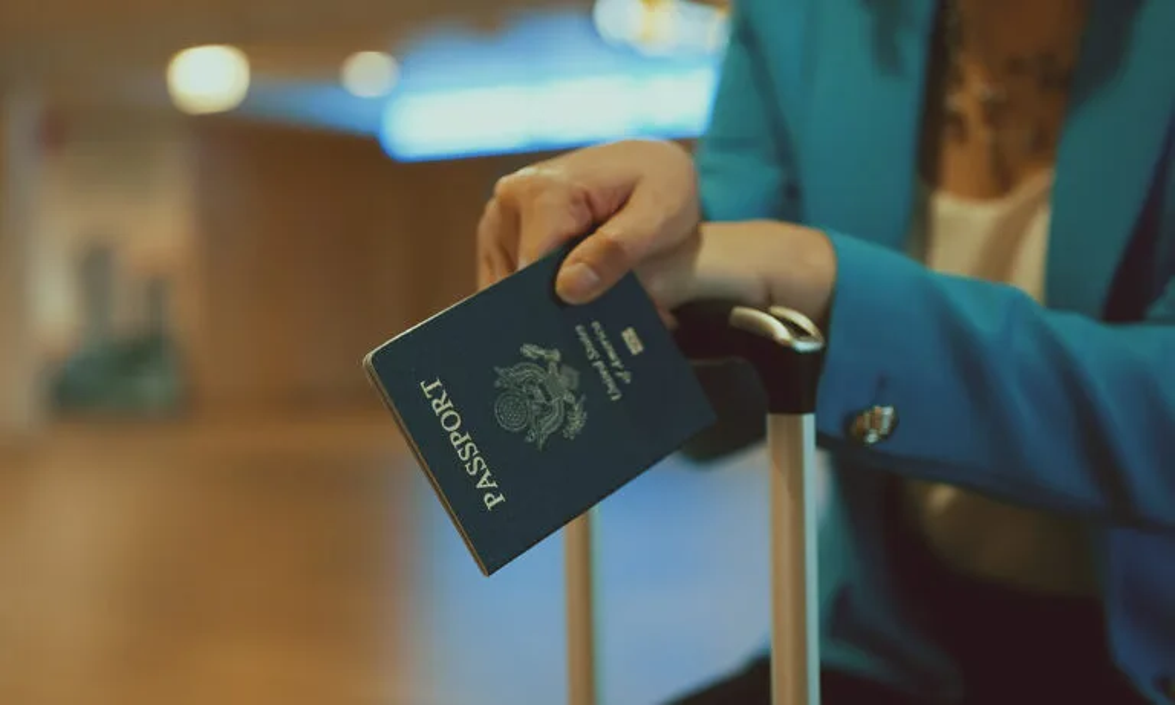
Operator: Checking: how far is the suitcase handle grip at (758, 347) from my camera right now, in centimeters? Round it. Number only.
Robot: 67
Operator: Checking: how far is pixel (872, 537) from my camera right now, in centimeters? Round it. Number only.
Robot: 90
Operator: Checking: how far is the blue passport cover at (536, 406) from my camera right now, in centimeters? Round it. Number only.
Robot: 66
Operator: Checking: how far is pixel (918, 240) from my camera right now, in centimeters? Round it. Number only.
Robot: 89
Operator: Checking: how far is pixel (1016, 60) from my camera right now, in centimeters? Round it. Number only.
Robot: 89
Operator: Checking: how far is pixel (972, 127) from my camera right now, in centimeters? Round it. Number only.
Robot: 89
